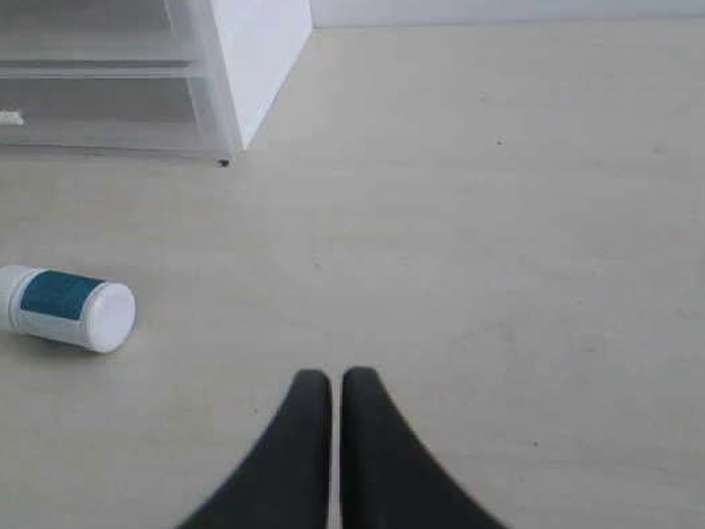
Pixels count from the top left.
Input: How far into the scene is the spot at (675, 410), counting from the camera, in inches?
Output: 11.8 inches
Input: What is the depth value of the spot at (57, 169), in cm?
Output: 50.2 centimetres
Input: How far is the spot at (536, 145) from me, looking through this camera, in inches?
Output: 18.5 inches
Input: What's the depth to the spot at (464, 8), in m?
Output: 0.633 metres
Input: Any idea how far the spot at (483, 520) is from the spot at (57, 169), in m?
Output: 0.500 metres
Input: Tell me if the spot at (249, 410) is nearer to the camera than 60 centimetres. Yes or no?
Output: Yes
